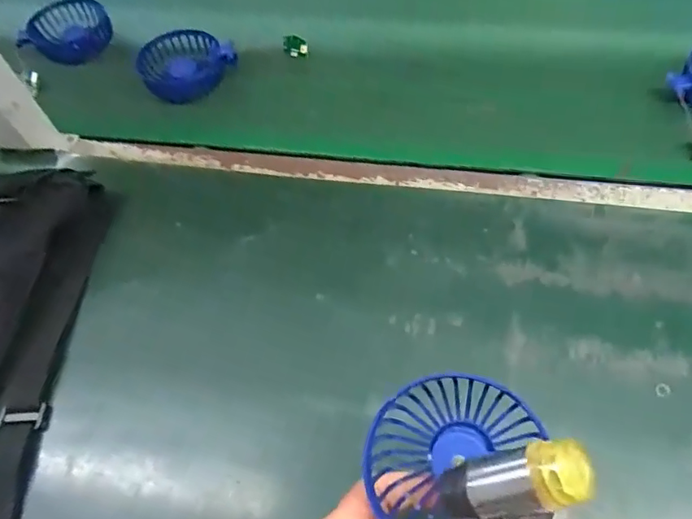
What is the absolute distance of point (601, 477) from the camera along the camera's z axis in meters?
0.332

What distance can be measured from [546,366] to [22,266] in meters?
0.417

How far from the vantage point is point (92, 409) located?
1.290ft

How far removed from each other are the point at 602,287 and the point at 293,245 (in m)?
0.251

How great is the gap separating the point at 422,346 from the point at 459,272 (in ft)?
0.243

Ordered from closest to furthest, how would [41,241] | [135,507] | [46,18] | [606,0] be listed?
[135,507], [41,241], [46,18], [606,0]

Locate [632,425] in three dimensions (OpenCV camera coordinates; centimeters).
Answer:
(19.2, 11.1, 34.1)

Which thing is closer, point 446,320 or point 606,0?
point 446,320

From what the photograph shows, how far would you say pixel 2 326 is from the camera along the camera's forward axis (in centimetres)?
42.0

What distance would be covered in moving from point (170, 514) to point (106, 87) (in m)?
0.566

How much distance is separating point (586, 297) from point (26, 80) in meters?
0.607

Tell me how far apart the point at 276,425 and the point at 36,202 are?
272 millimetres

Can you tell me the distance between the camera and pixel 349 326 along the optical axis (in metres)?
0.411

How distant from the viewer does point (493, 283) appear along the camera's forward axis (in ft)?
1.363

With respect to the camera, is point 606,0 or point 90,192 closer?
point 90,192

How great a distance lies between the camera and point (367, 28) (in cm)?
76.4

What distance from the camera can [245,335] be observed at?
1.331ft

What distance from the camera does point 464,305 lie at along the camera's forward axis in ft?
1.350

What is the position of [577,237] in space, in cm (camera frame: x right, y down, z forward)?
(18.9, -1.8, 41.7)

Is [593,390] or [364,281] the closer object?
[593,390]

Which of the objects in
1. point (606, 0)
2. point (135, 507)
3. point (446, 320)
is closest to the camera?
point (135, 507)

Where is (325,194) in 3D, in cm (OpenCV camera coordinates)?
(-1.8, -5.9, 47.2)

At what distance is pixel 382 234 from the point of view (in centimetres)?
45.1
